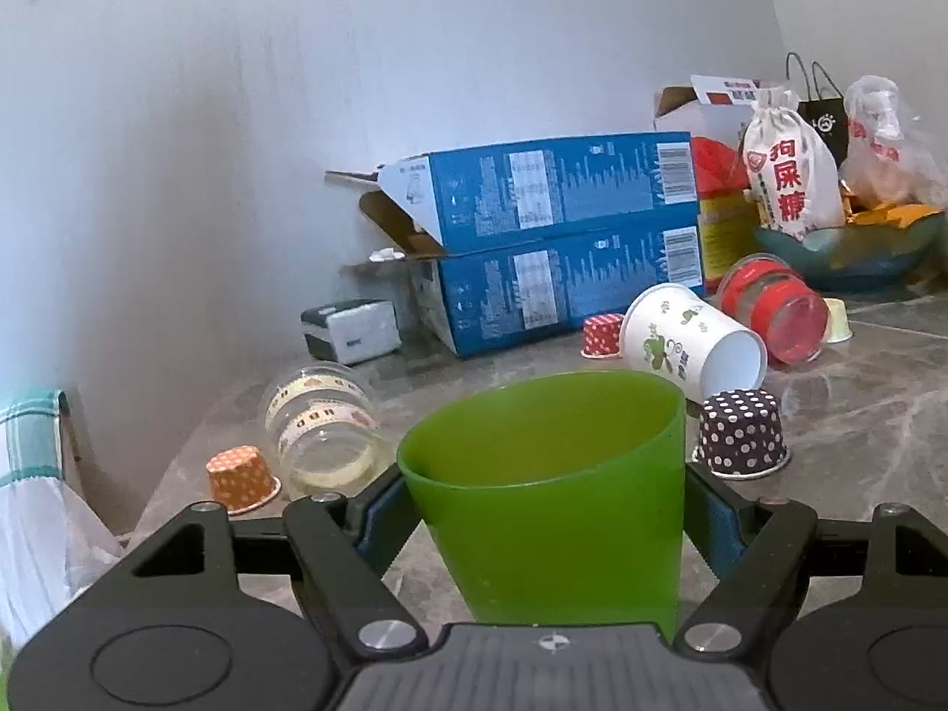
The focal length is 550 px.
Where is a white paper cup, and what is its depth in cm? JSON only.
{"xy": [673, 337], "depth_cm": 32.2}
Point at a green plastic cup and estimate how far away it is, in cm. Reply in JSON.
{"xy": [546, 490], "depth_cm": 10.8}
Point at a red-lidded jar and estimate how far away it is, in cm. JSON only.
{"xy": [760, 293], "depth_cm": 37.6}
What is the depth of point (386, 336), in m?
0.625
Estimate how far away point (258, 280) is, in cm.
67.3
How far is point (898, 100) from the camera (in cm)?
47.1
